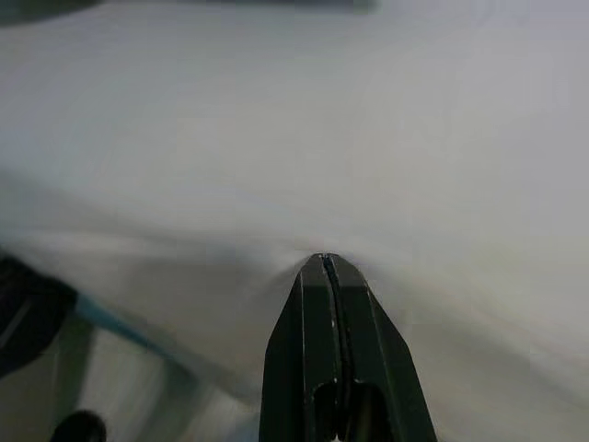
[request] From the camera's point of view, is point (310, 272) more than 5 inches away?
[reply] No
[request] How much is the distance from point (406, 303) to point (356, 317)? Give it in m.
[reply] Looks like 0.030 meters.
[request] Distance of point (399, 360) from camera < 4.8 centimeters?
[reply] No
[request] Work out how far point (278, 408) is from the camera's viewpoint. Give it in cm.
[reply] Somewhere near 6.3 centimeters.
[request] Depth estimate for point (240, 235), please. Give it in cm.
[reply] Roughly 11.4 centimeters.
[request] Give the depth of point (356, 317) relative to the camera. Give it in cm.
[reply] It's 7.6 centimeters away.
